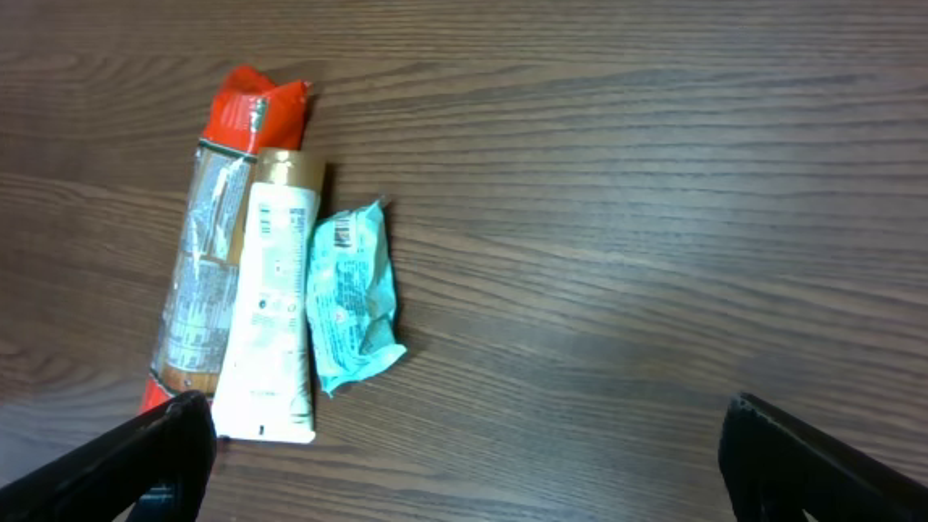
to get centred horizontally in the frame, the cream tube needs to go right.
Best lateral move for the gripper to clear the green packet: right.
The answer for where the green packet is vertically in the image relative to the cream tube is up.
